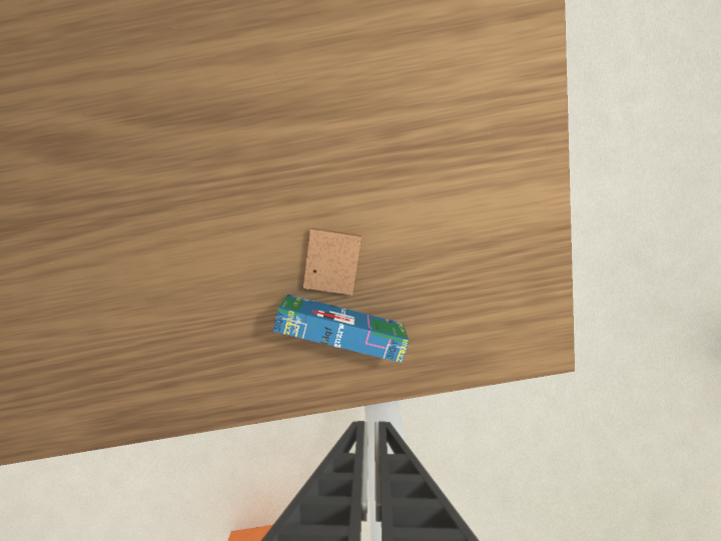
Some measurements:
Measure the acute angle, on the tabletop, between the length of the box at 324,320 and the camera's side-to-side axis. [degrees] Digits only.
15
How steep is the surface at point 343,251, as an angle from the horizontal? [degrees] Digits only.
0
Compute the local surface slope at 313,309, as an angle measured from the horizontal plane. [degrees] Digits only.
90
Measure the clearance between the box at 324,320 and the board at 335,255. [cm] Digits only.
1.6
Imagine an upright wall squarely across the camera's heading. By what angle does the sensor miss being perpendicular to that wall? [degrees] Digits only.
13
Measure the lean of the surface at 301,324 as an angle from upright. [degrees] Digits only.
90
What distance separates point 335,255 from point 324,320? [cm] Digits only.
7.3
